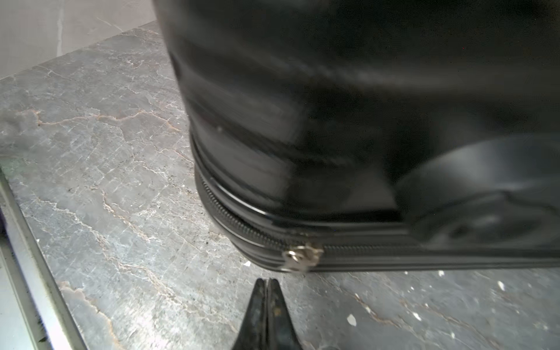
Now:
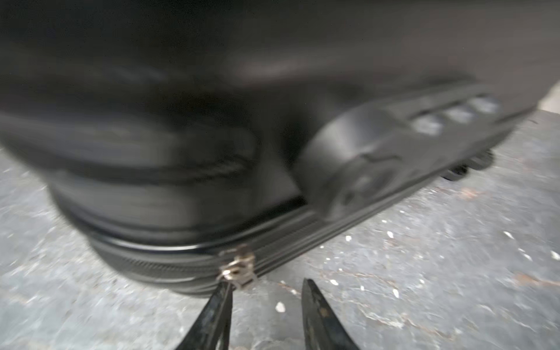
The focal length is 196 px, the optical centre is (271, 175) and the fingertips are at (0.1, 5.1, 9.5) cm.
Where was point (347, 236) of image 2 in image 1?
[440, 271]
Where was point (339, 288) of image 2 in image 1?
[422, 325]
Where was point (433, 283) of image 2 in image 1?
out of view
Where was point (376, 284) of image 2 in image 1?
[473, 338]
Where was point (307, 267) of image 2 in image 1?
[386, 289]
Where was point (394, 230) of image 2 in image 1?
[508, 282]
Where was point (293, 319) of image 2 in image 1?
[365, 337]
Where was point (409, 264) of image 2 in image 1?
[526, 331]
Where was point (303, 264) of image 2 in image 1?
[381, 285]
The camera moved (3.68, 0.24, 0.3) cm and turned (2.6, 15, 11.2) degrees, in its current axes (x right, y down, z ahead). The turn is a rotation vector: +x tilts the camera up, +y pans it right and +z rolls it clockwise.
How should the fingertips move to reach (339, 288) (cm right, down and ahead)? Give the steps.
Same point in image 1: (422, 325)
Lens distortion: small
Without the rotation = (422, 325) rotated by (-2.6, -15, -11.2) degrees = (378, 290)
Parallax in x = 378 - 339 = 39 px
Pixels from centre = 378 - 271 = 107 px
Depth = (focal length · move right - pixels from centre · move ahead) / parallax = (196 · 3.68 - 107 · 0.3) / 39 = (721.28 - 32.1) / 39 = 689.18 / 39 = 17.7 cm
Right of the camera ≈ 6.1 cm
Down from the camera ≈ 9.6 cm
From the fingertips = (right, down, depth) - fingertips = (6.1, 9.6, 17.7) - (0.1, 5.1, 9.5) = (6.0, 4.5, 8.2) cm
Would the fingertips close on that exact spot? no
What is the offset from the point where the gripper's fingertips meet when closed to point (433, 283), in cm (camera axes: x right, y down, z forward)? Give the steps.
Same point in image 1: out of view, so can't triangulate
Depth by eye ≈ 19.5 cm
Right of the camera ≈ 16.2 cm
Down from the camera ≈ 10.1 cm
From the fingertips = (right, down, depth) - fingertips = (16.2, 10.1, 19.5) - (0.1, 5.1, 9.5) = (16.1, 5.0, 10.0) cm
Would the fingertips close on that exact spot? no
